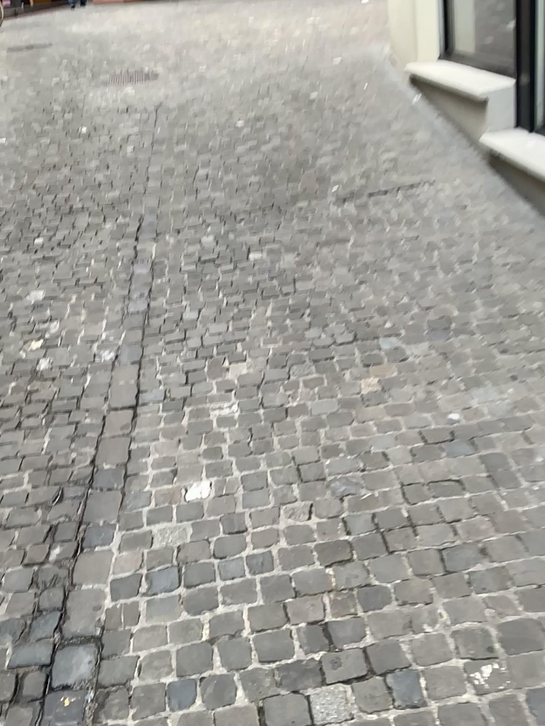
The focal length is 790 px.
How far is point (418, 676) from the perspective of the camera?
1.90 metres

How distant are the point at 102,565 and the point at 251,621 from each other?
21.2 inches

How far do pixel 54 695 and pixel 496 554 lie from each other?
122 cm

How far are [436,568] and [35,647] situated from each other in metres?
1.12

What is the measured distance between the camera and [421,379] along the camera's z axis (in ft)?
10.2

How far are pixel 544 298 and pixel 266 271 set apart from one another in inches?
58.2

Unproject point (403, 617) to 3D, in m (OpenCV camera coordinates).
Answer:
(0.34, 0.66, 2.09)

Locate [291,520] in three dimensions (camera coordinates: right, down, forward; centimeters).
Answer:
(6, 49, 247)

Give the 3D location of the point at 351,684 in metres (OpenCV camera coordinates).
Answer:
(0.19, 0.76, 1.91)

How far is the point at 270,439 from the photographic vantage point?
9.50 ft

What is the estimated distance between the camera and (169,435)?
9.77 feet

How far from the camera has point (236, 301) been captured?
3.97 metres

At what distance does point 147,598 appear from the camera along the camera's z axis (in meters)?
2.25

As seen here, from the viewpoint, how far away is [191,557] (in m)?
2.38

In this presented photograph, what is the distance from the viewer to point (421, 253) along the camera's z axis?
13.7 feet

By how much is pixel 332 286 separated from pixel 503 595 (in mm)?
2186

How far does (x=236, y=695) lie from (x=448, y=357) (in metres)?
1.74

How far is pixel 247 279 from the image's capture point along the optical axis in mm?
4211
